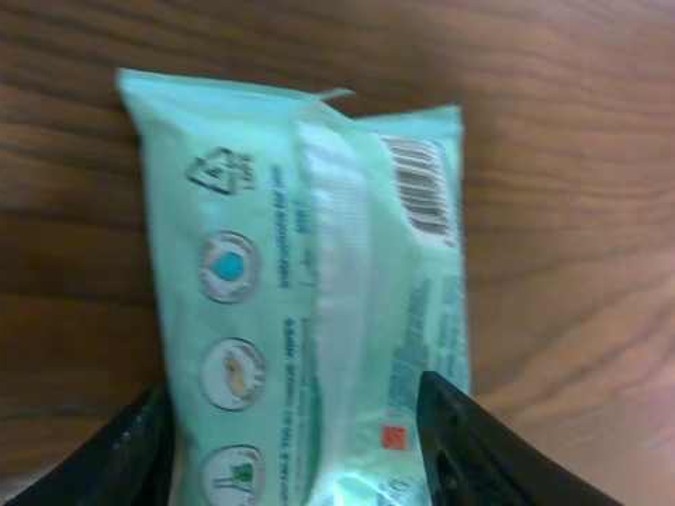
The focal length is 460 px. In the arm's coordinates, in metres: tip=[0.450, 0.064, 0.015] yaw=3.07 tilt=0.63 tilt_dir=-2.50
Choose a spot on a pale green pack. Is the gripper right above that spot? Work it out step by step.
Pale green pack: pixel (305, 196)
Going straight down, the gripper lands at: (283, 418)
Error right in the picture ≈ 0.000 m
Error up in the picture ≈ 0.045 m
Picture right, in the arm's axes = (cos(yaw), sin(yaw)) = (cos(3.07), sin(3.07)) = (-0.997, 0.072)
Picture up, in the arm's axes = (-sin(yaw), cos(yaw)) = (-0.072, -0.997)
Move = error right · picture right + error up · picture up = 0.000 · (-0.997, 0.072) + 0.045 · (-0.072, -0.997) = (-0.003, -0.045) m
Goal = tip + move = (0.450, 0.064) + (-0.003, -0.045) = (0.447, 0.019) m
Distance to move = √((-0.003)² + (-0.045)²) = 0.045 m
Lined up (within 0.02 m)? 0.045 ≥ 0.02, so no
